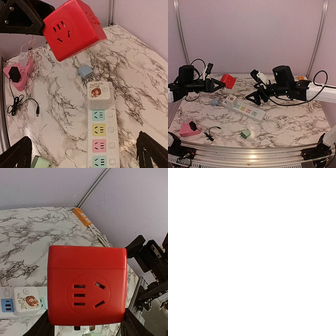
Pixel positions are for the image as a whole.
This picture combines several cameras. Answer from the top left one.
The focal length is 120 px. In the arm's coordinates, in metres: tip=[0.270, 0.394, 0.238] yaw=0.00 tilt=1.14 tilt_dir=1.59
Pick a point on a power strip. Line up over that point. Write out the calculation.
Power strip: at (101, 140)
Where the gripper would land: (86, 158)
Error right in the image ≈ 0.038 m
Error up in the image ≈ 0.045 m
Image right, in the arm's axes = (cos(yaw), sin(yaw)) = (cos(0.00), sin(0.00)) = (1.000, 0.000)
Image up, in the arm's axes = (-sin(yaw), cos(yaw)) = (0.000, 1.000)
Move = error right × image right + error up × image up = 0.038 × (1.000, 0.000) + 0.045 × (0.000, 1.000) = (0.038, 0.045) m
Target = tip + move = (0.270, 0.394) + (0.038, 0.045) = (0.308, 0.439) m
Length of the move = √(0.038² + 0.045²) = 0.059 m
Lined up already (within 0.02 m)? 0.059 ≥ 0.02, so no
